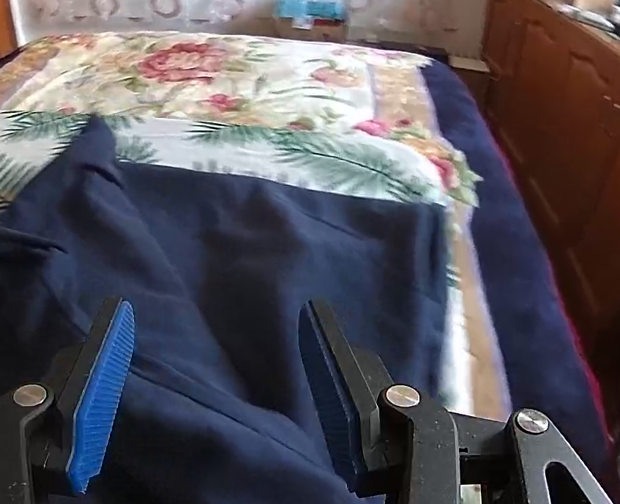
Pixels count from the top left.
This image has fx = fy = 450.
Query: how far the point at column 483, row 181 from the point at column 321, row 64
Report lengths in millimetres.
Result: 609 millimetres
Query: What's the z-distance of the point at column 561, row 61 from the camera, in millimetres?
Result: 1314 millimetres
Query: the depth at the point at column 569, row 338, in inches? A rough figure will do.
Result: 23 inches
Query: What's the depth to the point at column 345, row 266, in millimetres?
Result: 260 millimetres
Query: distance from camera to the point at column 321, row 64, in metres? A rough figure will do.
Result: 1.20 metres
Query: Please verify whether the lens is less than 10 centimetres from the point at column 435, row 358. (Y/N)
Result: N
